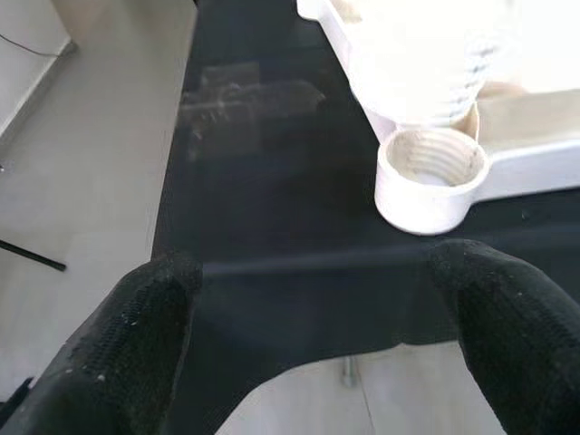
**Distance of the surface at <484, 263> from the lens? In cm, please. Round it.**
8

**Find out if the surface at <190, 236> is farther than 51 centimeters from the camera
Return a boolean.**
False

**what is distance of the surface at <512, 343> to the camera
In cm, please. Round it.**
7

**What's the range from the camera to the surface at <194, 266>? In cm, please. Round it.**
10

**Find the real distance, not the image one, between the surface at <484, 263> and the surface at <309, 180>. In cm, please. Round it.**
22

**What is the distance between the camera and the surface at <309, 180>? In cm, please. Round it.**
29

